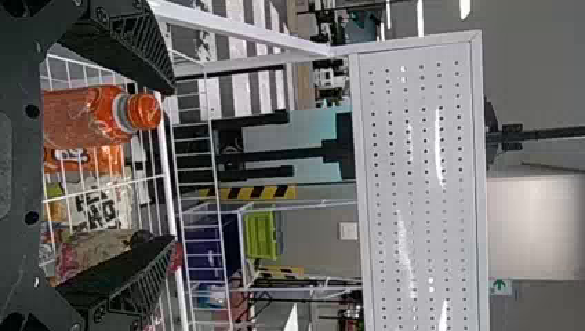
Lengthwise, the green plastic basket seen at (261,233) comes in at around 29.7 centimeters.
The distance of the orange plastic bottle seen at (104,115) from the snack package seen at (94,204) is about 29.2 centimeters.
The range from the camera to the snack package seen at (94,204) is 51.6 centimeters.
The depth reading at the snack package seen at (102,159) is 48.5 centimeters.
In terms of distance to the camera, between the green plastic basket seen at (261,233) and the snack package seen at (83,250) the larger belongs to the green plastic basket.
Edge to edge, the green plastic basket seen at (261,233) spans 21.2 centimeters.
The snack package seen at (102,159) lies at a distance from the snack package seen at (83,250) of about 20.8 centimeters.
